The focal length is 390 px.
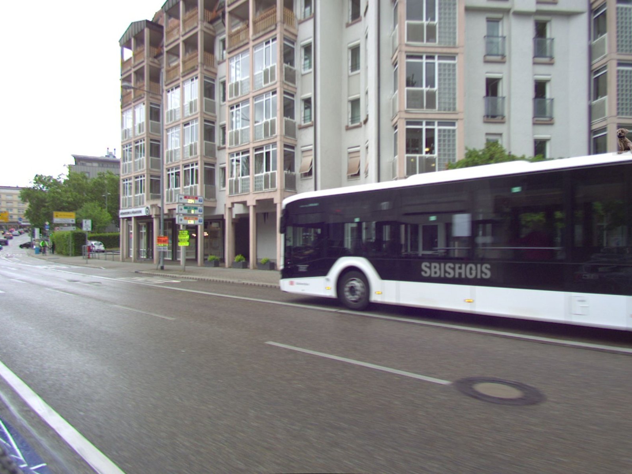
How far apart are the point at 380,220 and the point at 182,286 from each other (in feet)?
30.1

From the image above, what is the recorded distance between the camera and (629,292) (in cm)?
583

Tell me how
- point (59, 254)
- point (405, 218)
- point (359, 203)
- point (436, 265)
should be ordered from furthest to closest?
1. point (59, 254)
2. point (405, 218)
3. point (359, 203)
4. point (436, 265)

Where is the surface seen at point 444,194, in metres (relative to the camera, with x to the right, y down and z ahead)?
(2.58, -0.82, 7.87)

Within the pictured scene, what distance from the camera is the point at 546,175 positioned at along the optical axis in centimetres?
652

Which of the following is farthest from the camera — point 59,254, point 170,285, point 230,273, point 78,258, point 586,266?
point 59,254

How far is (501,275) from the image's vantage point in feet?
23.0

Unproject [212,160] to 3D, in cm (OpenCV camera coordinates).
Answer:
(-688, -491, 2612)

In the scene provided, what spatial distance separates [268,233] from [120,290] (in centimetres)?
1243

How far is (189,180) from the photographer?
26302 millimetres

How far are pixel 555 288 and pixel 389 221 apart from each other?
4036mm

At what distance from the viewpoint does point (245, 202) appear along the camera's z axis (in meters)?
22.3

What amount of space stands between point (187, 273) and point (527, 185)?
19.3m

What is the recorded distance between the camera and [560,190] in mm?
7053

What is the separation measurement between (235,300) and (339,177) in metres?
11.8

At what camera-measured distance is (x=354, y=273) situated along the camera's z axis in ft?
30.1

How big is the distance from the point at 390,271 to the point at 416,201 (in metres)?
1.57

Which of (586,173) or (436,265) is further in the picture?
(436,265)

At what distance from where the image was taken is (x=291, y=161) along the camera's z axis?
79.2ft

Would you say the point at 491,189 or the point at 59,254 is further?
the point at 59,254

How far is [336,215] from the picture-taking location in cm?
966

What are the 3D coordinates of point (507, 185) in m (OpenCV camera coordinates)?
(3.41, -0.90, 6.99)

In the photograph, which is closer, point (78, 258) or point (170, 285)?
point (170, 285)
